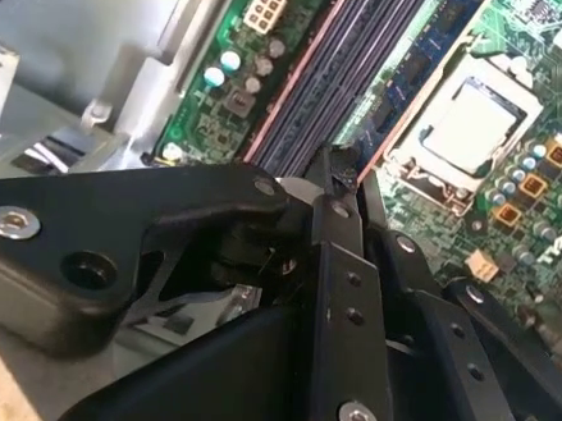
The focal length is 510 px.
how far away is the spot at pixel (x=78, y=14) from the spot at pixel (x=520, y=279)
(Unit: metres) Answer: 0.255 metres
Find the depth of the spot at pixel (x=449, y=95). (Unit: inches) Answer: 8.7 inches
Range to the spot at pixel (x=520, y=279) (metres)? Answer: 0.265 metres
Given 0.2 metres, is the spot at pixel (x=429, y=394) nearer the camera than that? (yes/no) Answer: Yes
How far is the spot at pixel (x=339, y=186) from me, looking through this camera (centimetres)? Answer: 13.8 centimetres
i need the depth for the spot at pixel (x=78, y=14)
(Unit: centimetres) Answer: 23.1 centimetres
